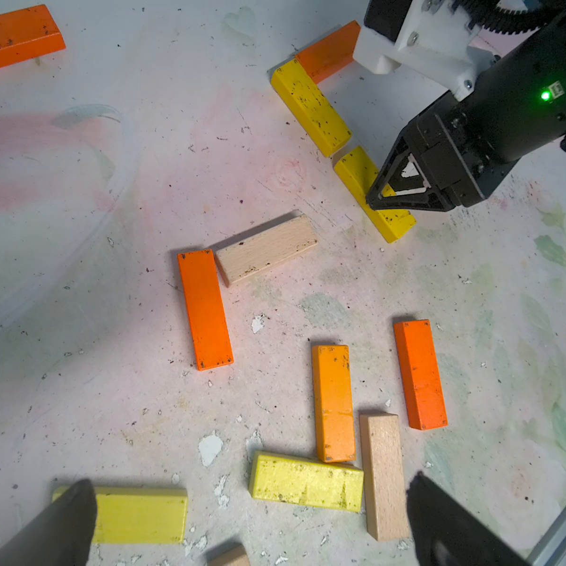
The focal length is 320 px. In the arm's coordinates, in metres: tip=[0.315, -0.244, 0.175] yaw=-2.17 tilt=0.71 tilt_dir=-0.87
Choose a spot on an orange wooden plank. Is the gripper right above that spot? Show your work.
Orange wooden plank: pixel (426, 411)
Where the gripper would land: (206, 412)
Error right in the picture ≈ 0.189 m
Error up in the picture ≈ -0.003 m
Picture right, in the arm's axes = (cos(yaw), sin(yaw)) = (cos(-2.17), sin(-2.17)) = (-0.564, -0.826)
Picture up, in the arm's axes = (-sin(yaw), cos(yaw)) = (0.826, -0.564)
Move = error right · picture right + error up · picture up = 0.189 · (-0.564, -0.826) + (-0.003) · (0.826, -0.564) = (-0.109, -0.154) m
New position = tip + move = (0.315, -0.244) + (-0.109, -0.154) = (0.206, -0.398) m
Length of the move = √((-0.109)² + (-0.154)²) = 0.189 m
Lined up (within 0.02 m)? 0.189 ≥ 0.02, so no
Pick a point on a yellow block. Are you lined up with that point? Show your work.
Yellow block: pixel (294, 85)
Where the gripper would land: (206, 412)
Error right in the picture ≈ 0.072 m
Error up in the picture ≈ 0.273 m
Picture right, in the arm's axes = (cos(yaw), sin(yaw)) = (cos(-2.17), sin(-2.17)) = (-0.564, -0.826)
Picture up, in the arm's axes = (-sin(yaw), cos(yaw)) = (0.826, -0.564)
Move = error right · picture right + error up · picture up = 0.072 · (-0.564, -0.826) + 0.273 · (0.826, -0.564) = (0.185, -0.213) m
New position = tip + move = (0.315, -0.244) + (0.185, -0.213) = (0.500, -0.457) m
Length of the move = √(0.185² + (-0.213)²) = 0.282 m
Lined up (within 0.02 m)? 0.282 ≥ 0.02, so no
